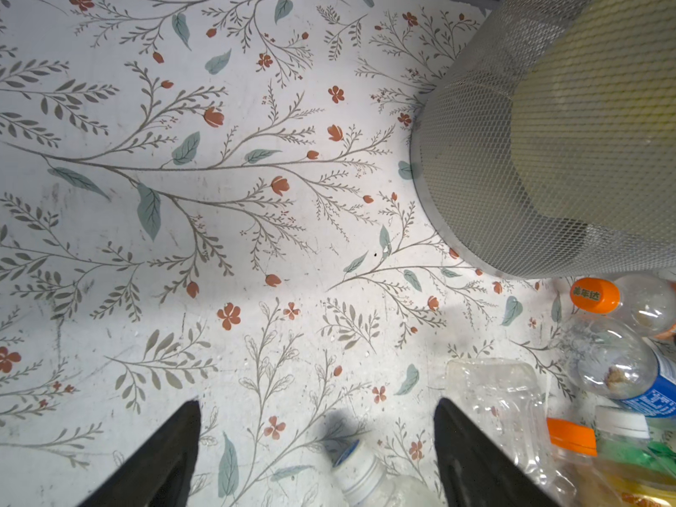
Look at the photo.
Question: Does the surface at (208,35) appear deeper in the image than the floral table seen at (129,219)?
[A] No [B] Yes
Answer: [B]

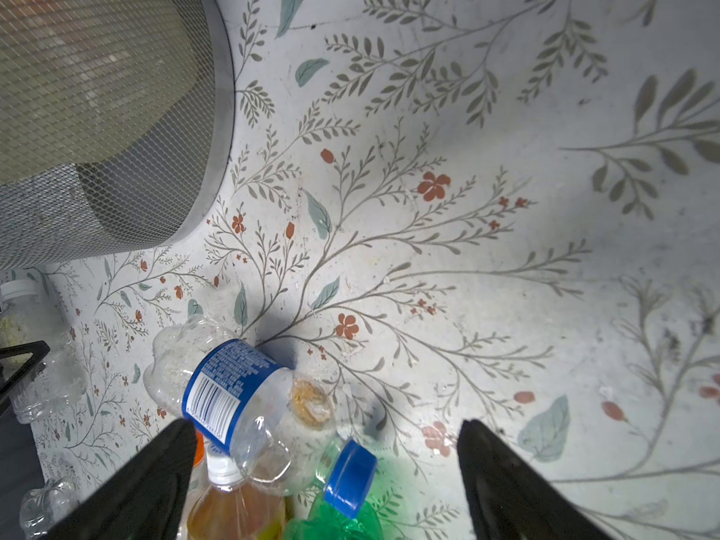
Question: Does the surface at (106,417) appear deeper in the image than the surface at (71,146)?
[A] Yes [B] No
Answer: [A]

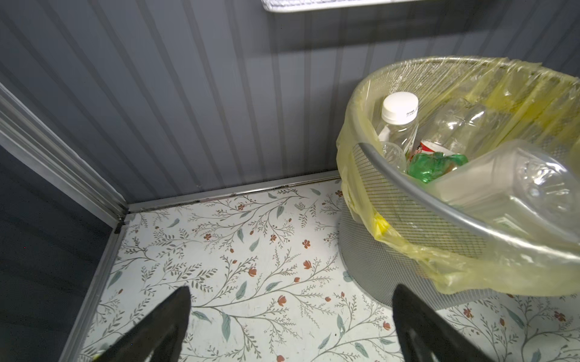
Question: Does the bin seen at (408,216) appear deeper in the image than the surface at (51,98)?
[A] Yes [B] No
Answer: [B]

